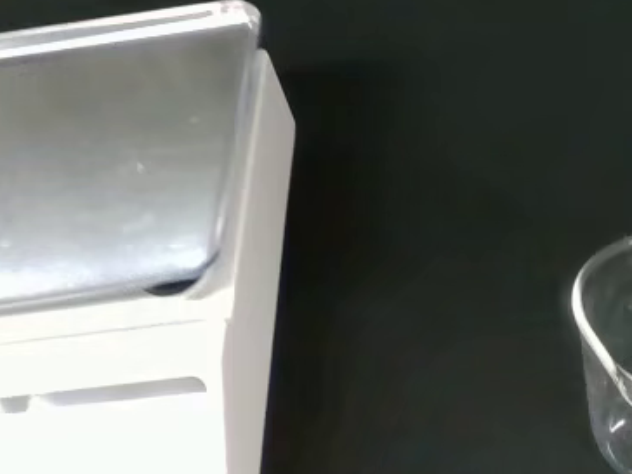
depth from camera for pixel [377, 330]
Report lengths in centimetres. About 42.5 cm.
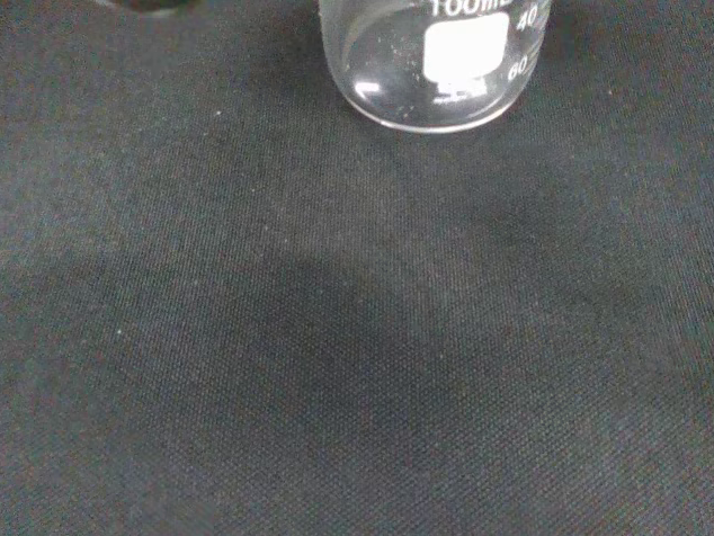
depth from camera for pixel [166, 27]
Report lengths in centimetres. About 18.2 cm.
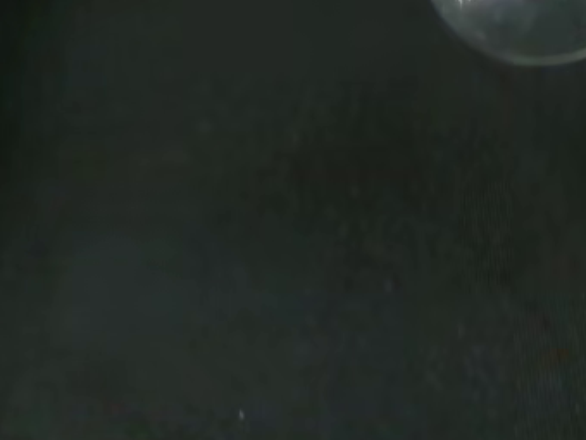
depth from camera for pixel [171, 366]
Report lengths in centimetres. About 20.7 cm.
